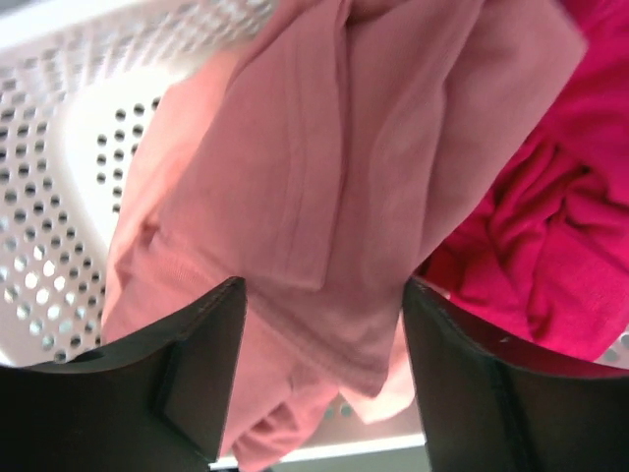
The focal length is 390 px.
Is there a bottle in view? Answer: No, there is no bottle in view.
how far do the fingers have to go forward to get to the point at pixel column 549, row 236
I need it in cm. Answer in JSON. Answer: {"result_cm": 3.0}
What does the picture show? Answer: Two dark gripper fingers are over a dusty pink piece of fabric, with lighter pink and bright crimson fabric around it in a white perforated container.
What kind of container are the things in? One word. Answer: Basket
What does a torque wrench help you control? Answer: How tightly a bolt is turned
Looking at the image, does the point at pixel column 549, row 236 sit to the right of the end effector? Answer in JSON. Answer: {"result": true}
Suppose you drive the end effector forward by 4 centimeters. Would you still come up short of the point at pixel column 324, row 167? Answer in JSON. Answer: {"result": false}
